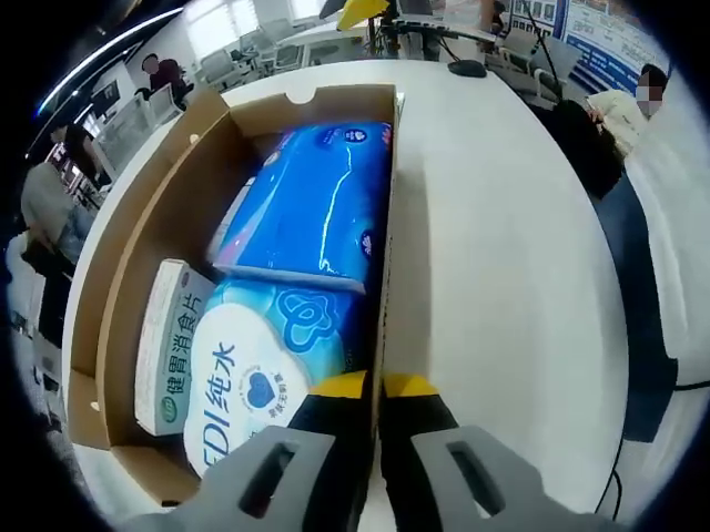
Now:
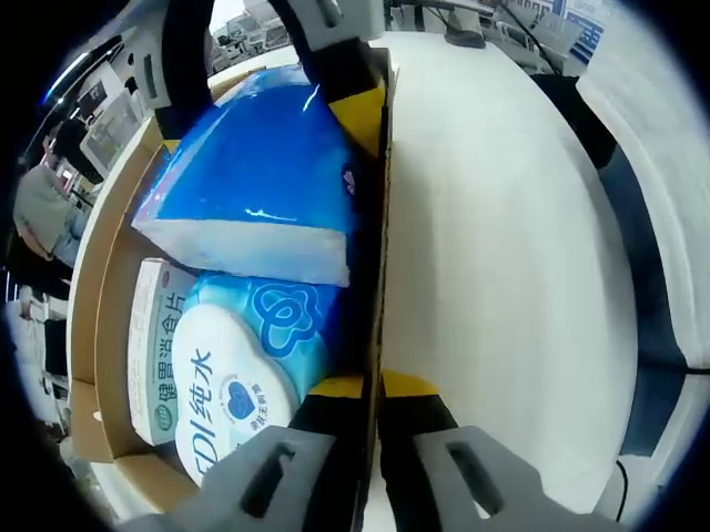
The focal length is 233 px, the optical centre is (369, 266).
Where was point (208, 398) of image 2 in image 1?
[226, 388]
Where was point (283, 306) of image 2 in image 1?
[305, 308]
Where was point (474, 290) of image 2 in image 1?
[471, 303]
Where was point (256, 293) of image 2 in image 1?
[280, 296]
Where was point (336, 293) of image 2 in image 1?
[353, 300]
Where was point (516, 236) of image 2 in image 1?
[510, 255]
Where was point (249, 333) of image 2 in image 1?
[272, 330]
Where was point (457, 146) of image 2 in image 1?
[458, 173]
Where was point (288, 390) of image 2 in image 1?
[308, 381]
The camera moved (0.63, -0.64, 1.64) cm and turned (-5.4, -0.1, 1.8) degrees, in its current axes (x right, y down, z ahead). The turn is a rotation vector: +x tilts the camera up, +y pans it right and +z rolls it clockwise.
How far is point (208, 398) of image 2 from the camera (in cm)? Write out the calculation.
In image 1: (226, 388)
Lens distortion: too large to triangulate
Depth by eye ≈ 7.0 cm
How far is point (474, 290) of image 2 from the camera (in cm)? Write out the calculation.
In image 1: (471, 303)
Lens distortion: too large to triangulate
Depth by eye ≈ 13.7 cm
